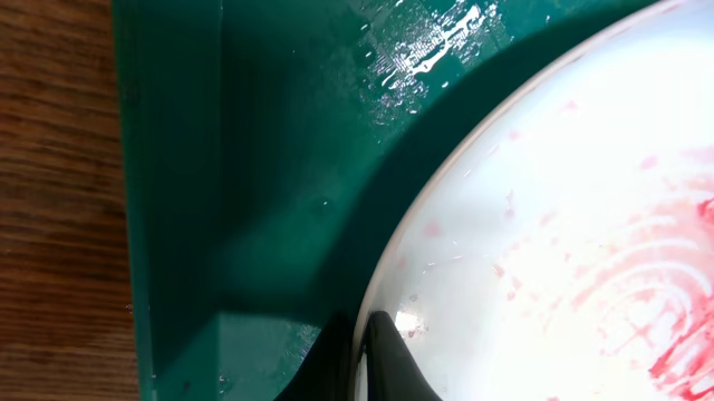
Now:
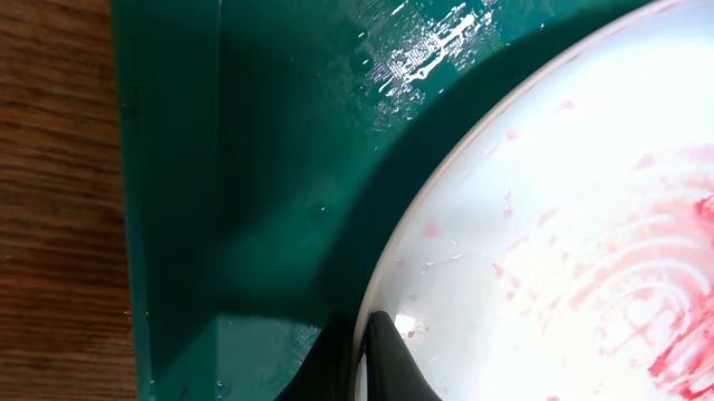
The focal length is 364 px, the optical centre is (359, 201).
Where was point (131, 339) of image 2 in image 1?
[133, 334]
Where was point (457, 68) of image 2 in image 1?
[462, 61]
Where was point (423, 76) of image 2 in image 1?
[427, 69]
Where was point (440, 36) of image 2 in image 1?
[444, 28]
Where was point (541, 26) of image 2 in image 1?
[547, 18]
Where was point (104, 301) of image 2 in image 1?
[105, 295]
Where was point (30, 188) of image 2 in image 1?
[31, 182]
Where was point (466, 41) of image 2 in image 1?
[471, 33]
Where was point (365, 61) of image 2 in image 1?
[368, 54]
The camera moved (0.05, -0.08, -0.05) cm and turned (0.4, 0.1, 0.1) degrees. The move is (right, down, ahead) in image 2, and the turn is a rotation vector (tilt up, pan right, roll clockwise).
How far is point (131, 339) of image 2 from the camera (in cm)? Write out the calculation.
In image 1: (133, 334)
Lens distortion: small
Corrected for the turn = (133, 334) rotated by (-0.4, -0.1, -0.1) degrees = (132, 337)
Parallax in y = 337 - 339 = -2 px, too small to triangulate
Estimated depth: about 9.6 cm
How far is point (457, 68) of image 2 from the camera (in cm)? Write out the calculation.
In image 1: (462, 61)
Lens distortion: small
Corrected for the turn = (462, 61) rotated by (-0.4, -0.1, -0.1) degrees = (461, 64)
Parallax in x = 461 - 457 = 4 px, too small to triangulate
Estimated depth: about 8.2 cm
